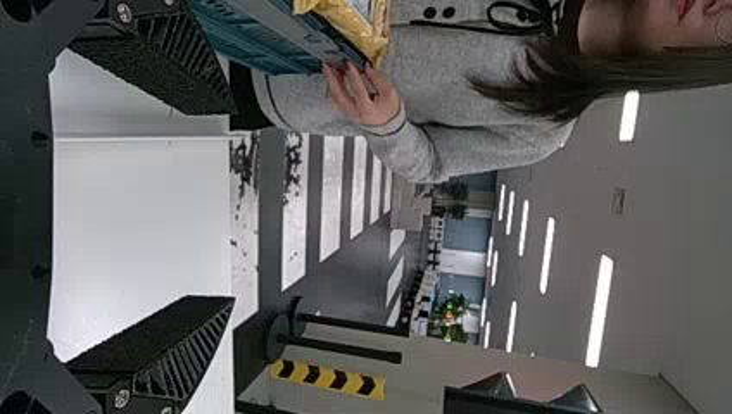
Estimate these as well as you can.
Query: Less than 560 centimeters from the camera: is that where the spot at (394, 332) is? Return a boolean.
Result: True
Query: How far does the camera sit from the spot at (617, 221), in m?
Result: 3.640 meters.
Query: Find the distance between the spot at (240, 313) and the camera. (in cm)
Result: 215.6 centimeters.
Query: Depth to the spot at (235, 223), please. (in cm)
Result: 202.6 centimeters.
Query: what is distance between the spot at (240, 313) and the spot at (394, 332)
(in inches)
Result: 46.3 inches.
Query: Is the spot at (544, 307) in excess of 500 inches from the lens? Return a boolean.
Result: False
